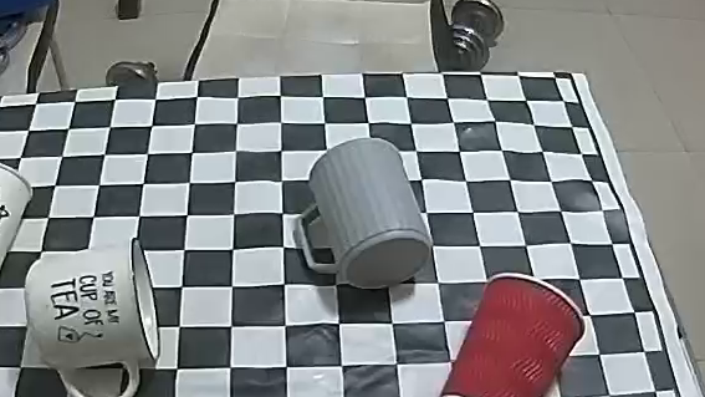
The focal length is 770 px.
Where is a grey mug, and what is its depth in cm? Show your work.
Pixel: (366, 209)
Opposite edges: (330, 150), (382, 287)
Apparent size = √((382 - 330)² + (287 - 150)²) = 147 px
True size ≈ 12.2 cm
Distance from the camera = focal length × true size / apparent size = 770 × 12.2 / 147 = 63.9 cm
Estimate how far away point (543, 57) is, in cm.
204.0
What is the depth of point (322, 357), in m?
0.62
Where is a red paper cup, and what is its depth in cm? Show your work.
Pixel: (524, 327)
Opposite edges: (464, 341), (550, 389)
Apparent size = √((550 - 464)² + (389 - 341)²) = 98 px
True size ≈ 7.4 cm
Distance from the camera = focal length × true size / apparent size = 770 × 7.4 / 98 = 58.1 cm
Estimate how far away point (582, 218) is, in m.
0.72
